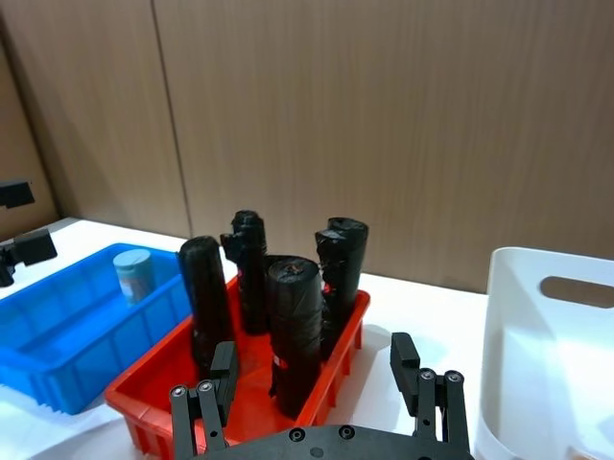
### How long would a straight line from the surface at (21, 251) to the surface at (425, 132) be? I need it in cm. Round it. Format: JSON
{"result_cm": 46}

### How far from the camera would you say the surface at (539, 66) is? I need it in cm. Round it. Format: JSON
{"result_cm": 43}

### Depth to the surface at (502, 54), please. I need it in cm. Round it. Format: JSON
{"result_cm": 44}

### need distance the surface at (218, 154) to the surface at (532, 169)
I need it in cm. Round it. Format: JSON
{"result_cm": 49}

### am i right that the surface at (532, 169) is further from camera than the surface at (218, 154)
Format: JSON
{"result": false}

